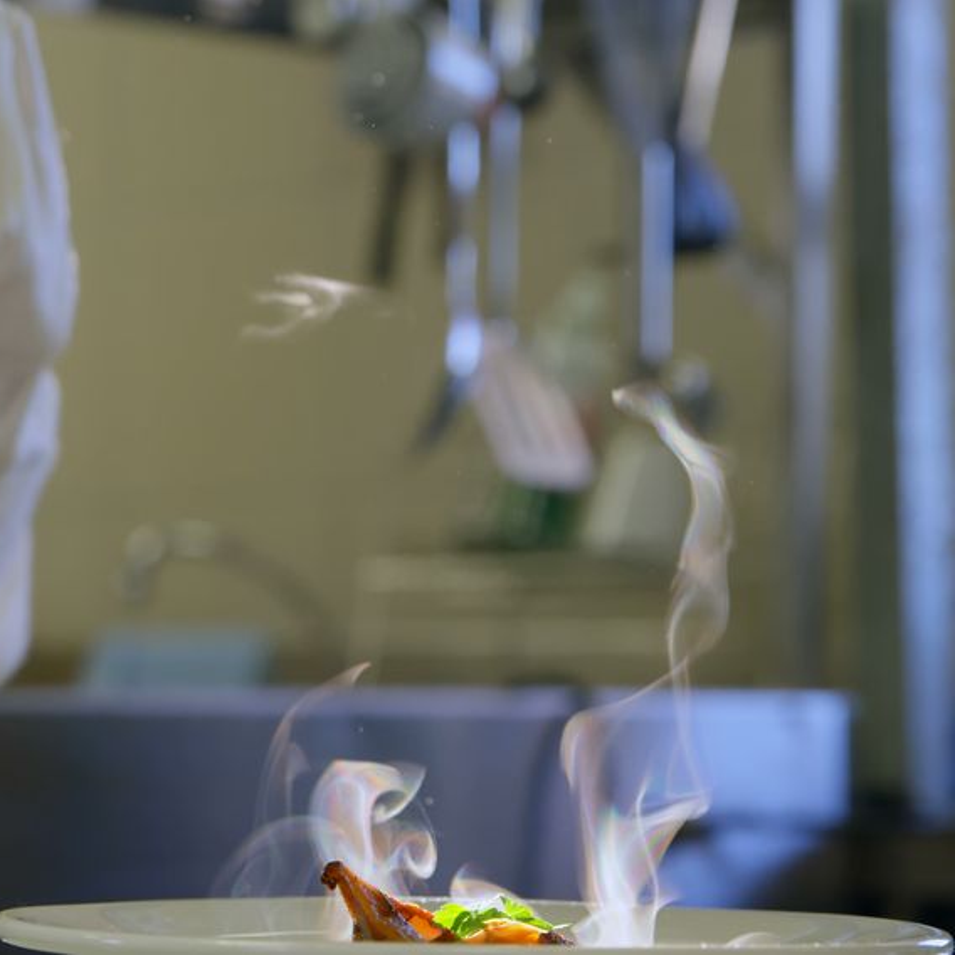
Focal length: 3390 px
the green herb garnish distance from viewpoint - 0.97 m.
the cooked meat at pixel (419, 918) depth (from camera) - 0.96 m.
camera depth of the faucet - 3.49 m.
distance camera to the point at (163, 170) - 3.69 m.
